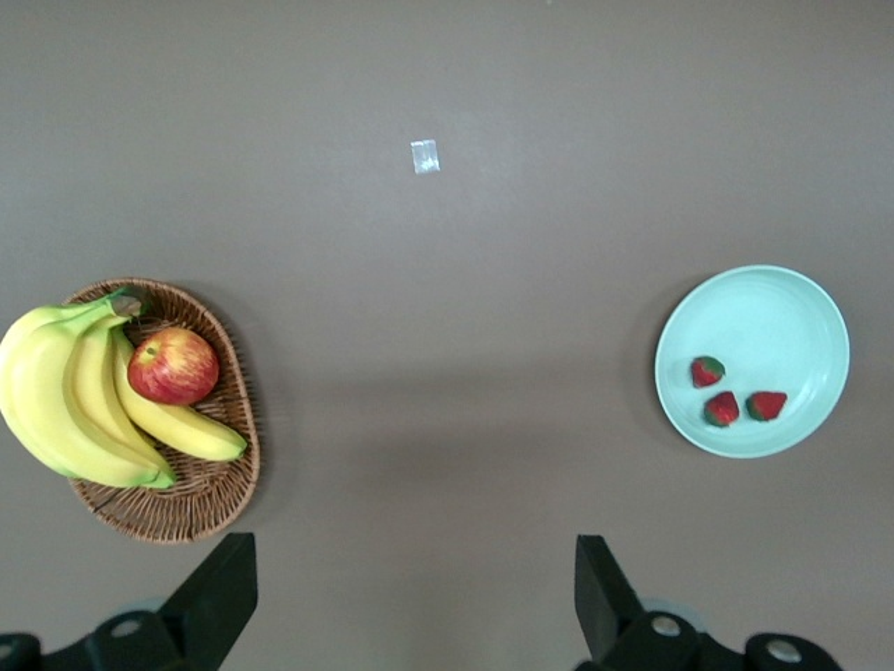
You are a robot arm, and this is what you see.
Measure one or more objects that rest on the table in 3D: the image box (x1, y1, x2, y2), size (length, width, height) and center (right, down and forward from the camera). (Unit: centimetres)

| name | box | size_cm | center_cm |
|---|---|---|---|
| light turquoise plate | [655, 266, 849, 459] | [19.3, 18.8, 2.0] | [31.2, 2.8, 55.3] |

